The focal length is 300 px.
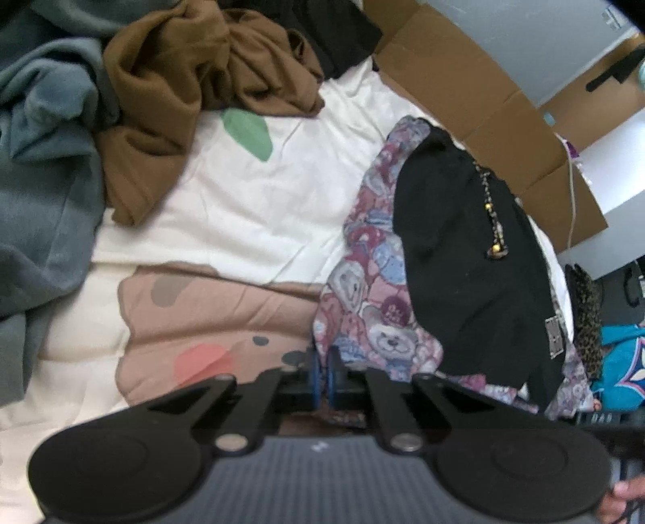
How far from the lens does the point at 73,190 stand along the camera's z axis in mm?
145

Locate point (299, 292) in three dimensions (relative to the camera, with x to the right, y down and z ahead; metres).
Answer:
(-0.015, 0.007, 0.221)

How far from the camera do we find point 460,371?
0.281 metres

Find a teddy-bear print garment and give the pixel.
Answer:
(371, 298)

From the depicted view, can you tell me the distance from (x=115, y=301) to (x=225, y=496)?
0.161 m

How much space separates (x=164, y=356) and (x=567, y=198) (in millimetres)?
892

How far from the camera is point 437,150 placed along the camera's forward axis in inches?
16.20

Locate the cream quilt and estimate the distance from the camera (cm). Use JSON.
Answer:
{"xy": [250, 201], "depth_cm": 22.7}

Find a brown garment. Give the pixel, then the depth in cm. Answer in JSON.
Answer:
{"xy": [193, 88], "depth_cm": 16.6}

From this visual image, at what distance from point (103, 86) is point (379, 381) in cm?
22.8

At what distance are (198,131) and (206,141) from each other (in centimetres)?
1.4

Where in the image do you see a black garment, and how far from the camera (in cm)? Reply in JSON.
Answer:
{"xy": [463, 258], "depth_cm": 35.6}

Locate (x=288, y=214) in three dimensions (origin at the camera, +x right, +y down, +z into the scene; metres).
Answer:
(-0.027, -0.058, 0.244)

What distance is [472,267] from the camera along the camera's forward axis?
0.360 m

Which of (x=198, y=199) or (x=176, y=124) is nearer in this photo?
(x=176, y=124)

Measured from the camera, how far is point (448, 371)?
0.273 metres

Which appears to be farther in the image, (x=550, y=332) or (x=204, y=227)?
(x=550, y=332)

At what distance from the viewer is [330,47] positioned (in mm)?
312

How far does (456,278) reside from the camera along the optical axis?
0.333 m

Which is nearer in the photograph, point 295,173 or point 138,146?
point 138,146

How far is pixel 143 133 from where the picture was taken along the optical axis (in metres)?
0.153
